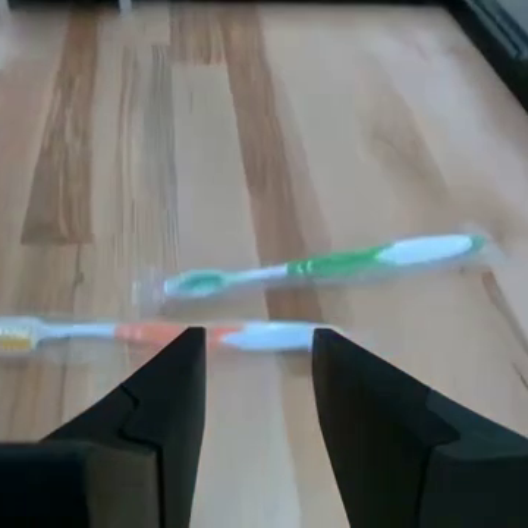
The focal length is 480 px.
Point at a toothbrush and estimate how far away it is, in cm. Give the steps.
Position in the image: (414, 254)
Endpoints: (163, 289), (484, 243)
Apparent size = √((484 − 163)² + (289 − 243)²) = 324 px
Physical size ≈ 18.9 cm
Distance from the camera = focal length × physical size / apparent size = 480 × 18.9 / 324 = 28.0 cm
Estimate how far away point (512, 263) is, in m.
0.27
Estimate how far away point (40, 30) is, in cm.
39.9
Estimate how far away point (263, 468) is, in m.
0.20
